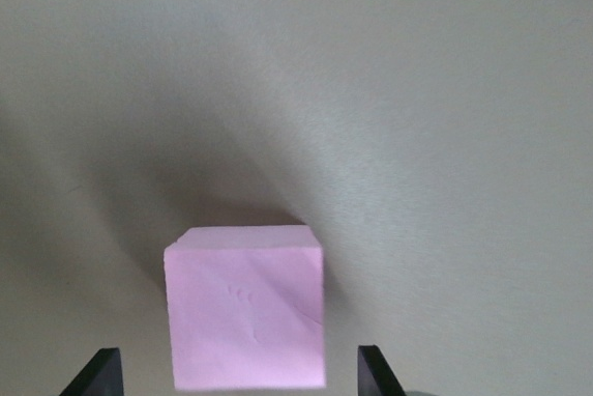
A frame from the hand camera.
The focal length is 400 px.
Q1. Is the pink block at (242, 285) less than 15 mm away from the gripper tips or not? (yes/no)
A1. no

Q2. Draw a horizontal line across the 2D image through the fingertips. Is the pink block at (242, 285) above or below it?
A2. above

